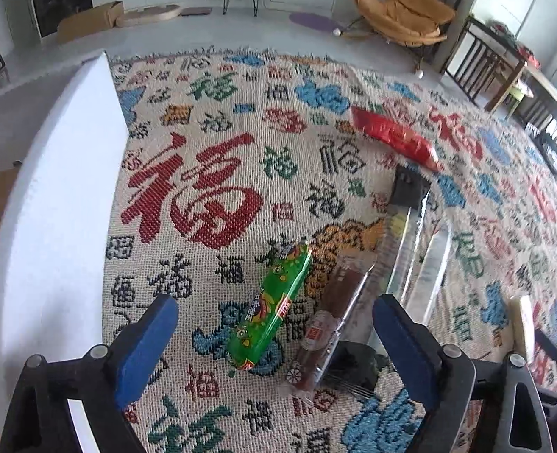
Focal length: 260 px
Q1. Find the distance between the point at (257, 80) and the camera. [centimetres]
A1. 29.4 centimeters

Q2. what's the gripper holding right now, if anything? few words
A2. nothing

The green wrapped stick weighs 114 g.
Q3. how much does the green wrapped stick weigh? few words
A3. 114 g

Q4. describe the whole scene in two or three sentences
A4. Several slim wrapped items, including green, brown, red and clear ones, lie on a woven cloth covered in colorful Chinese characters. A white-walled box stands along the left side, and two dark gripper fingers reach in from the bottom. A wicker seat and other furniture are visible in the background.

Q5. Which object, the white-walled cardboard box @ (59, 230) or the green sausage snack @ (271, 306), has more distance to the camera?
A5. The green sausage snack

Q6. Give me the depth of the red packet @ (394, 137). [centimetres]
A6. 24.3 centimeters

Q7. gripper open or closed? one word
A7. Open

